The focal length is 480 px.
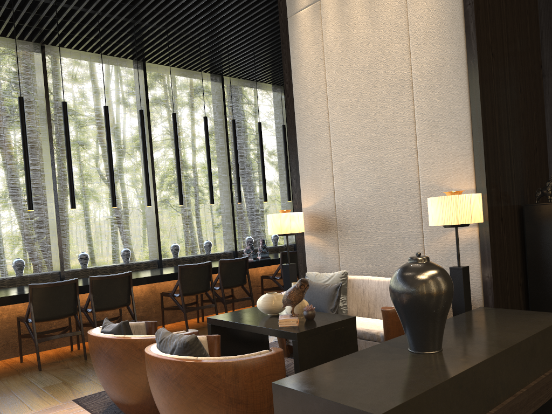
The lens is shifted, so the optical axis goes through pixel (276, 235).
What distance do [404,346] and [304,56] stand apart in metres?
3.45

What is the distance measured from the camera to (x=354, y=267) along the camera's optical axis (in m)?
4.62

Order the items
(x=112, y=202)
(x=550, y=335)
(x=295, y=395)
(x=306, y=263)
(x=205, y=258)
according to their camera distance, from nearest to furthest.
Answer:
(x=295, y=395), (x=550, y=335), (x=306, y=263), (x=112, y=202), (x=205, y=258)

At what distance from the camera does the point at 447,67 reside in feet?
12.3

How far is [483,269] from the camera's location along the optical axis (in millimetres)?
3665

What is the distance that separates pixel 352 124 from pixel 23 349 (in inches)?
166

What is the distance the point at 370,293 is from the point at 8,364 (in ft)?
12.2

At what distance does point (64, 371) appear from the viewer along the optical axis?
14.6ft

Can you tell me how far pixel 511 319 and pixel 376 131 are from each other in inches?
82.1

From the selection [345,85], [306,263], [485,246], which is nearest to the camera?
[485,246]

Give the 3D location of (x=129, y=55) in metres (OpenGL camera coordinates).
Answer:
(-2.23, 2.74, -7.26)

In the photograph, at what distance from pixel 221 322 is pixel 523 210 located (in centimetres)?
266

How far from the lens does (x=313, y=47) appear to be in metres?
4.82

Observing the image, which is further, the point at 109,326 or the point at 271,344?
the point at 271,344

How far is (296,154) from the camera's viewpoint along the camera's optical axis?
5.12 metres

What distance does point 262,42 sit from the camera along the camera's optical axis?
7124 mm

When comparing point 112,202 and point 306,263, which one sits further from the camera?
point 112,202

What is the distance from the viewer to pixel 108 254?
7131 millimetres

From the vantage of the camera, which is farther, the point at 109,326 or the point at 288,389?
the point at 109,326

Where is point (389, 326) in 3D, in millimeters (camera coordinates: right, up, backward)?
(810, -654, -3405)

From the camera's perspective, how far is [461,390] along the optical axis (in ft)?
6.65

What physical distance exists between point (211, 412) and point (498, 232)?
2604 millimetres

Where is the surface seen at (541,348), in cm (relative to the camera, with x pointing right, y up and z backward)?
(144, -62, -260)
